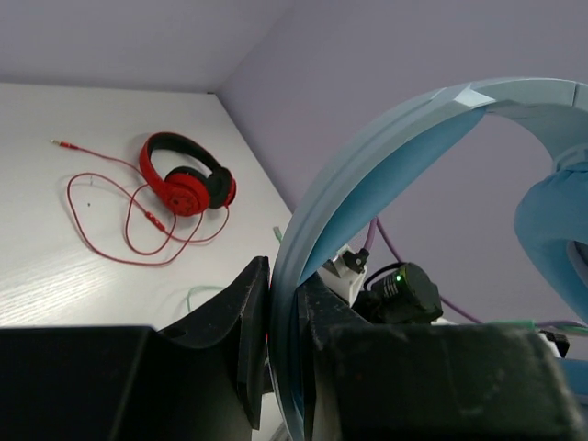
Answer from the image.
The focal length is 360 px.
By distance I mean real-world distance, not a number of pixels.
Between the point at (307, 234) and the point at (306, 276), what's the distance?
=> They're about 1.4 centimetres apart.
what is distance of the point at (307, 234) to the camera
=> Depth: 11.0 centimetres.
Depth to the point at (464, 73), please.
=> The camera is 68.8 centimetres from the point at (464, 73).
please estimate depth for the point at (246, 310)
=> The camera is 9.2 centimetres from the point at (246, 310).
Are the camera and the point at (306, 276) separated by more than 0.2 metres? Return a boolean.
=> false
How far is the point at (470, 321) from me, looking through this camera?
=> Depth: 80.9 centimetres.
